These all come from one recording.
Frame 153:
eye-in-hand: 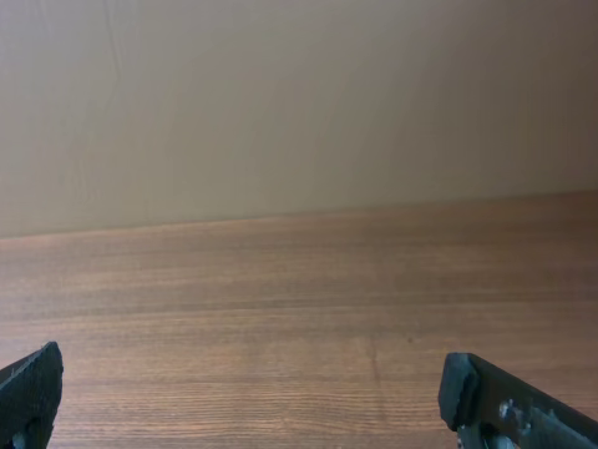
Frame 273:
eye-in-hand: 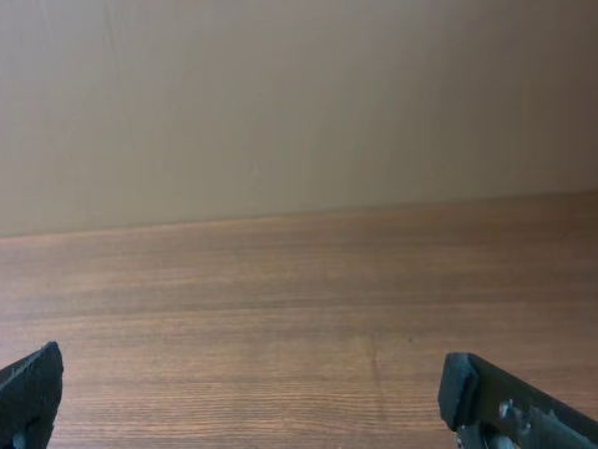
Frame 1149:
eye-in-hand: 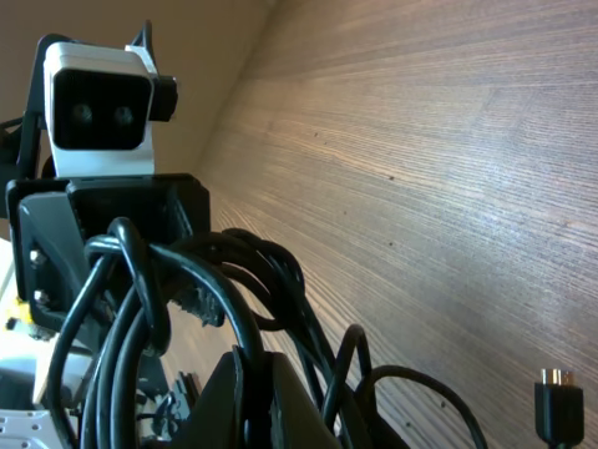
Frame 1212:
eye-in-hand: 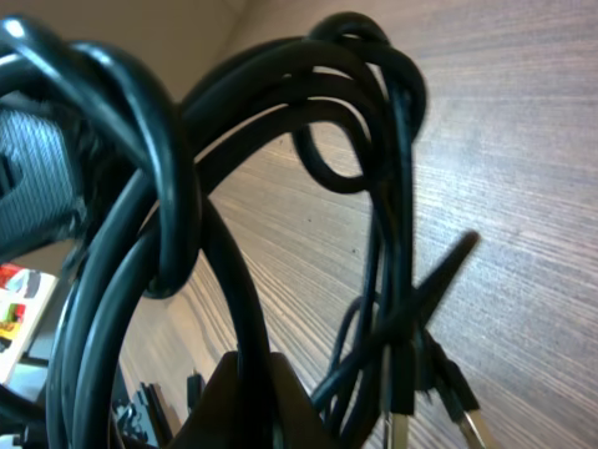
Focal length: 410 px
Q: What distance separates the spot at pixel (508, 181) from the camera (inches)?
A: ~11.6 inches
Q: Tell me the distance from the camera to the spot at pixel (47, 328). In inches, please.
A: ~78.5 inches
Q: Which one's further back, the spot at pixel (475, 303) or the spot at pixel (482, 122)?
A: the spot at pixel (482, 122)
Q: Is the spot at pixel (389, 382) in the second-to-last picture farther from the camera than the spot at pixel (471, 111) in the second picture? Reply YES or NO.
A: NO
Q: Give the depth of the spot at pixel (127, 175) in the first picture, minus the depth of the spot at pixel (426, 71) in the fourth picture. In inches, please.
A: 8.0 inches
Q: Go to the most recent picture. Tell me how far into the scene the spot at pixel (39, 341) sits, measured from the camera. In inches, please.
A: ~78.1 inches
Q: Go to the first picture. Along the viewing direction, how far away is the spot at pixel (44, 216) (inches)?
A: ~24.4 inches
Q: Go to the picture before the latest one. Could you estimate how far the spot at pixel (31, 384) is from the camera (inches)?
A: ~82.6 inches
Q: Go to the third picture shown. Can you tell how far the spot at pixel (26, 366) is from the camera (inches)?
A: ~84.8 inches
